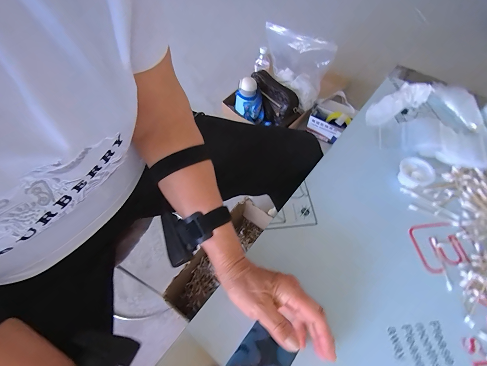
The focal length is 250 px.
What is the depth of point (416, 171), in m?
0.418
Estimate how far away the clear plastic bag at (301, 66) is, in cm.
100.3
